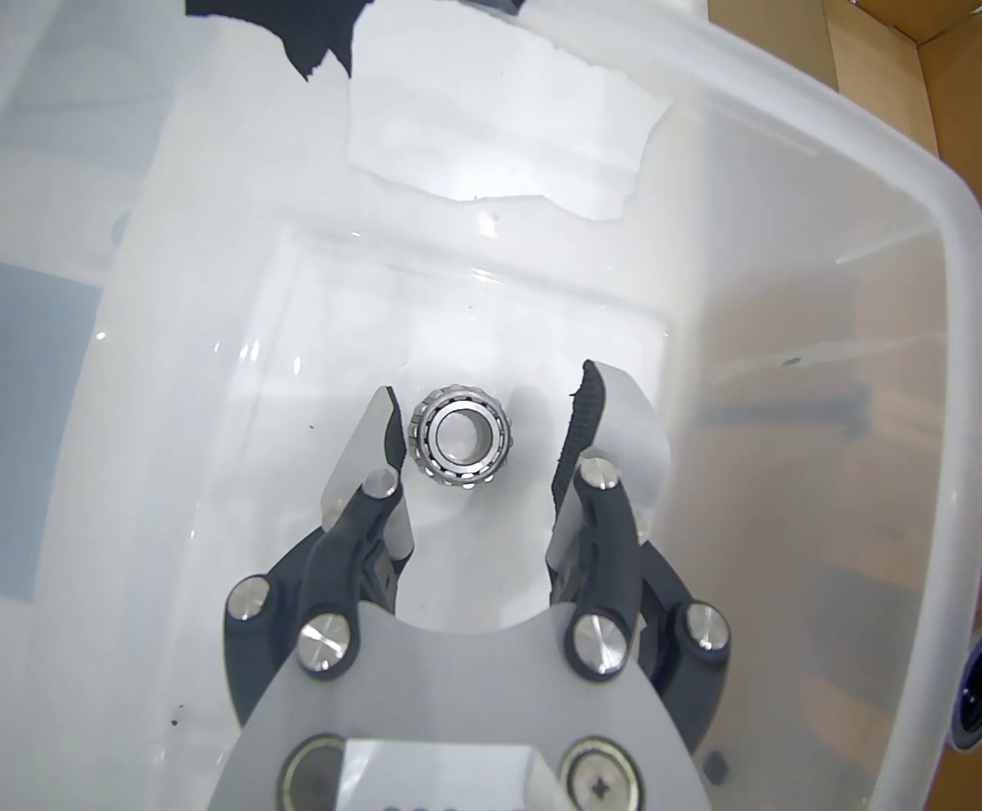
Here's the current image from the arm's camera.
### width check, the small metal bearing located at x=458, y=429 vs 0.7 inches: is it wider
Answer yes or no.
Yes

### The small metal bearing located at x=458, y=429 — depth? A rough figure will do.
~5 inches

